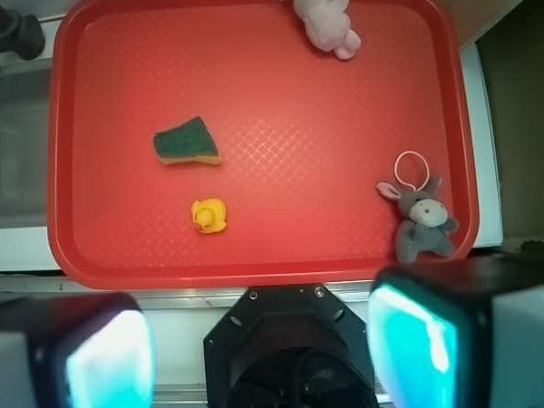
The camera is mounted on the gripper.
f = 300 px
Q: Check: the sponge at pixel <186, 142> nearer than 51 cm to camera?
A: yes
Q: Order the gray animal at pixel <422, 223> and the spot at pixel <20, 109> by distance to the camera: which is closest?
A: It looks like the gray animal at pixel <422, 223> is nearer.
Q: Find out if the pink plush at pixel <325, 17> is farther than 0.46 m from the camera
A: no
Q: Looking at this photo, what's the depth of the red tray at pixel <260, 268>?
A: Its depth is about 28 cm.
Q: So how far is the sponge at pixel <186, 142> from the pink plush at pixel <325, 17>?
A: ~18 cm
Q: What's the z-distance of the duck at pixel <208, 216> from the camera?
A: 28 cm or so.
